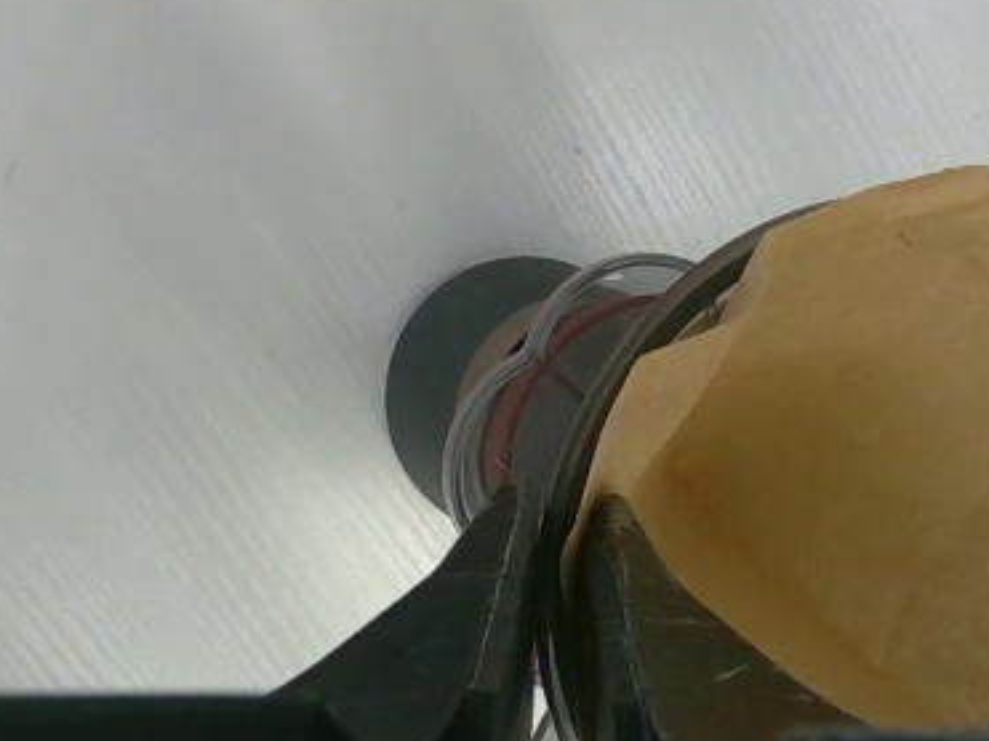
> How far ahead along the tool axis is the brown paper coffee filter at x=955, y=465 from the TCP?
0.7 inches.
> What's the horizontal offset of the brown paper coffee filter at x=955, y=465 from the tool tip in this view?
Right: 2.5 inches.
